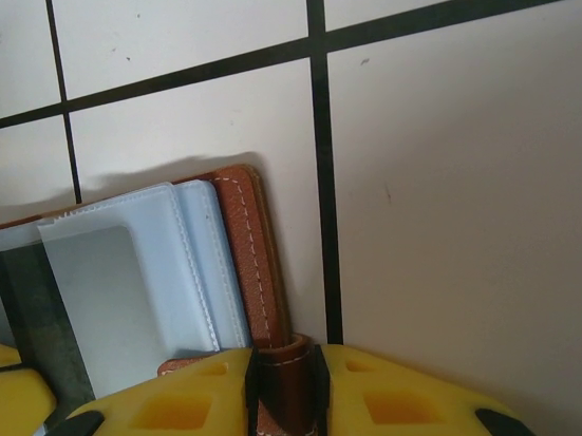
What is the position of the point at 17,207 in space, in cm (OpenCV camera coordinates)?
(-11.6, -0.4, 17.3)

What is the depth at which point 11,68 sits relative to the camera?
6.10 inches

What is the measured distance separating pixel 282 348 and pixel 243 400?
19mm

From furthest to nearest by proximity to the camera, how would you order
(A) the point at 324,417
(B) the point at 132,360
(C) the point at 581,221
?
(B) the point at 132,360 > (A) the point at 324,417 > (C) the point at 581,221

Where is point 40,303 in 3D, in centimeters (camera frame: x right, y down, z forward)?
(-8.8, 3.0, 14.3)

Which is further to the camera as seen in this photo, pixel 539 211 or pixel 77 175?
pixel 77 175

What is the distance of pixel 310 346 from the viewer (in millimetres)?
96

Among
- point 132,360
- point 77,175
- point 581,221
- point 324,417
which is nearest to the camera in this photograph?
point 581,221

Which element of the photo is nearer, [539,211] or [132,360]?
[539,211]

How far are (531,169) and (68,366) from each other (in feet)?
0.48

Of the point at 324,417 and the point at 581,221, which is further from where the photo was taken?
the point at 324,417

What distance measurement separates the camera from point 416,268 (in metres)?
0.08

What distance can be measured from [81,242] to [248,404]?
72mm

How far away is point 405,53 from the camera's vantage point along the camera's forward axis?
0.07m

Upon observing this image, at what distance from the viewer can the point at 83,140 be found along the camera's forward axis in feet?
0.44

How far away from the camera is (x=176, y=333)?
106 mm

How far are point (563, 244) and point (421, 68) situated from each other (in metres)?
0.04

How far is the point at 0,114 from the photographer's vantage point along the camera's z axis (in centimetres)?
16.7

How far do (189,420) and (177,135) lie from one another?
0.07 meters

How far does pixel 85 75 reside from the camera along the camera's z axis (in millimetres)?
128

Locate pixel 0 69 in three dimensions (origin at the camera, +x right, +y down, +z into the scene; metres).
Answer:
(-0.116, -0.059, 0.160)

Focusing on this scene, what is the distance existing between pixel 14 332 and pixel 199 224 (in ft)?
0.37

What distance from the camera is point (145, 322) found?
0.11m
